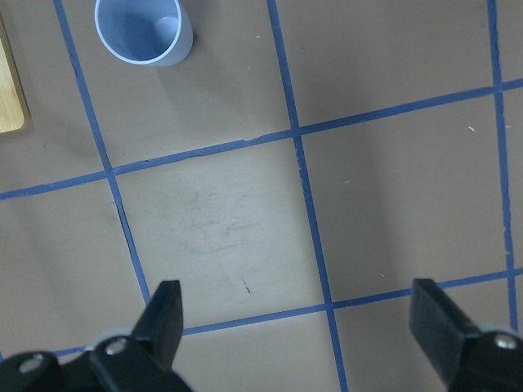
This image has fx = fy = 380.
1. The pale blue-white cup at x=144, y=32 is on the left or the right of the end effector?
Left
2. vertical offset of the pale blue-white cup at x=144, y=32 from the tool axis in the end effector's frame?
0.162 m up
